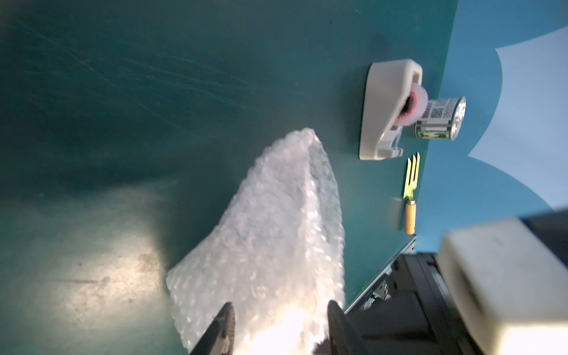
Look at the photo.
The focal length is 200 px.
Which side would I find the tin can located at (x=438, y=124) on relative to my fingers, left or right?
right
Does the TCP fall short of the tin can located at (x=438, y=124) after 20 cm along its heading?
yes
